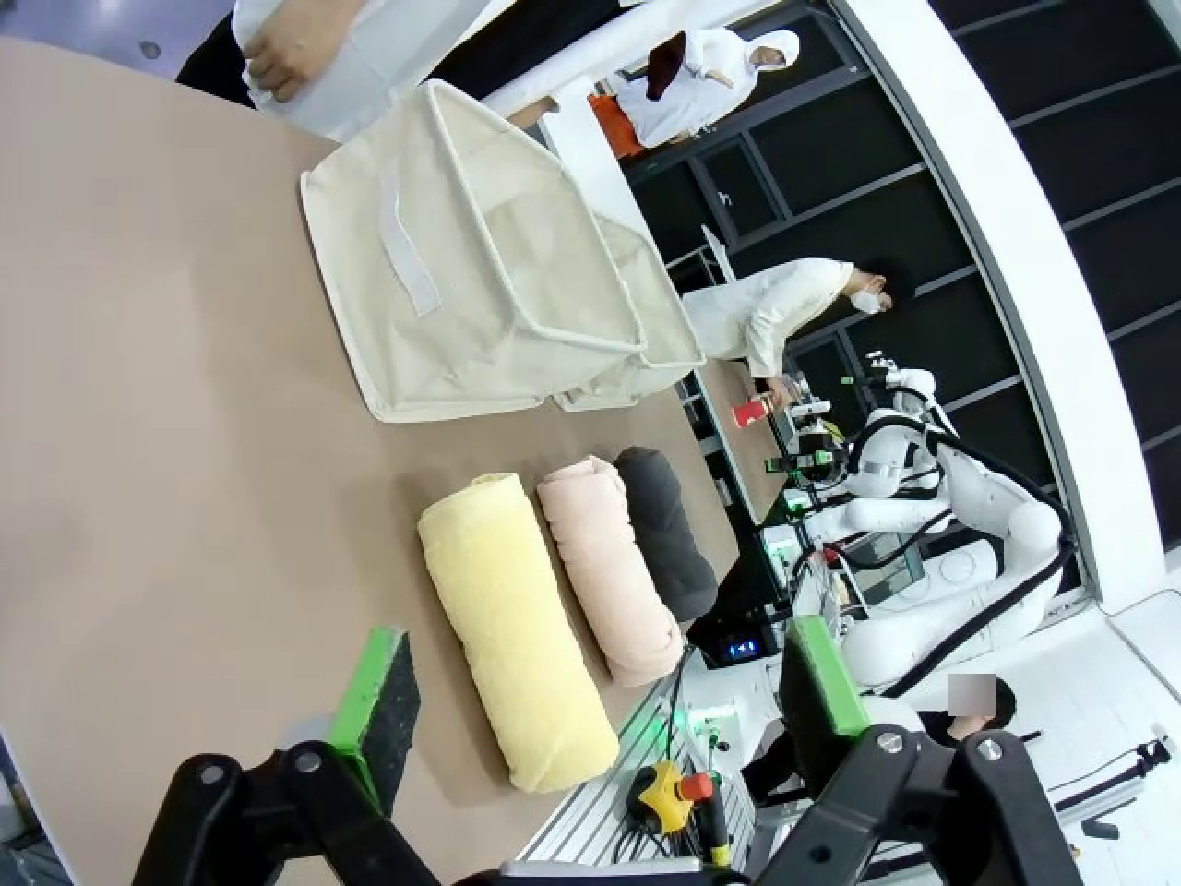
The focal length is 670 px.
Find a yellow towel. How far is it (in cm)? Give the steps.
Pixel: (521, 637)
Endpoints: (464, 654), (568, 617)
Size in the image = sqrt((568 - 464)^2 + (654 - 617)^2) = 110 px
True size: about 7.5 cm
Distance from the camera = focal length * true size / size in the image = 670 * 7.5 / 110 = 45.7 cm
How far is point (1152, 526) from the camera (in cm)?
344.8
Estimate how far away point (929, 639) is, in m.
0.912
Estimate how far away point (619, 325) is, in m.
0.667
